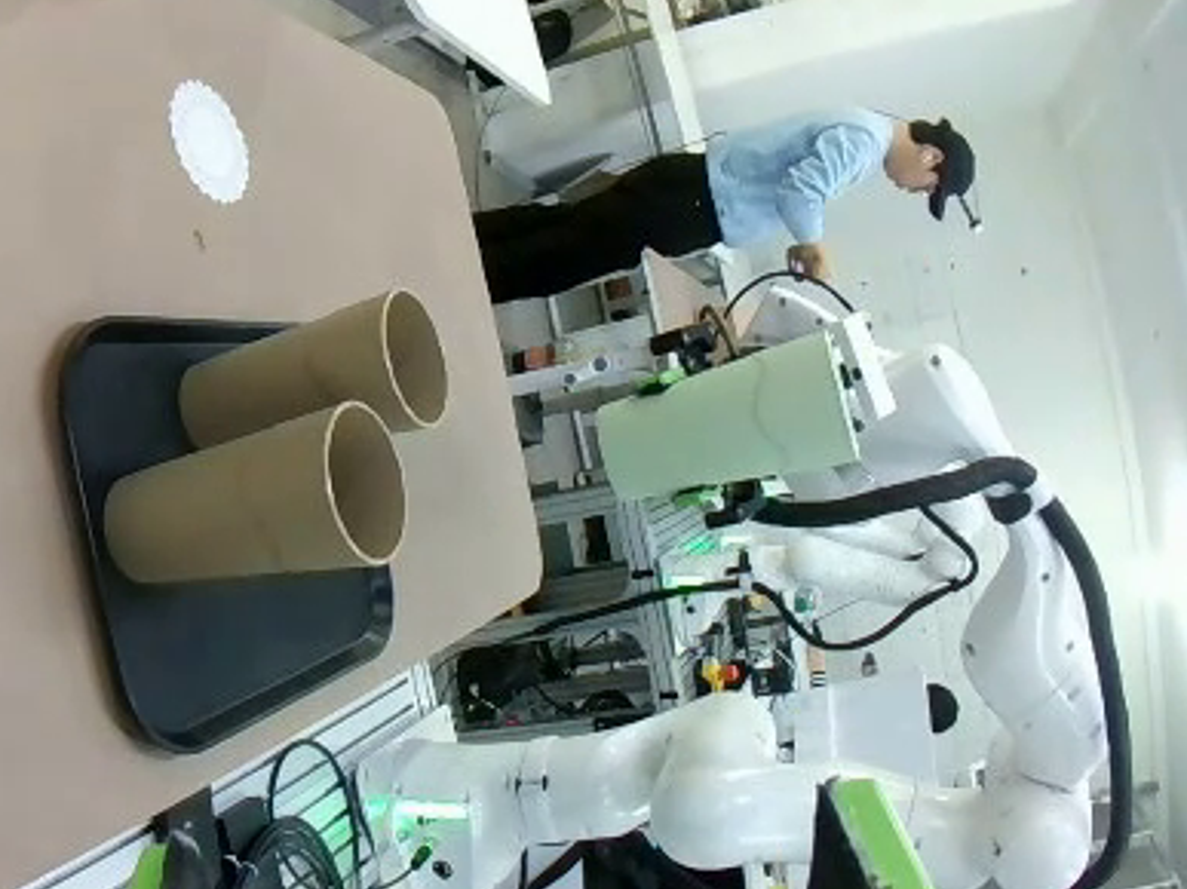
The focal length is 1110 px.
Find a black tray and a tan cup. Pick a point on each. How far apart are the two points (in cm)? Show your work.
Black tray: pixel (210, 654), depth ~ 68.1 cm
Tan cup: pixel (299, 495), depth ~ 54.9 cm
Difference in the image plane ~ 12.4 cm
Depth difference = 68.1 - 54.9 = 13.2 cm
Distance = sqrt(difference in the image plane**2 + depth difference**2) = sqrt(12.4**2 + 13.2**2) = 18.1 cm
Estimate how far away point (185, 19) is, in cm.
77.2
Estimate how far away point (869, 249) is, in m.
4.900
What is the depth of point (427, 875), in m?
1.120
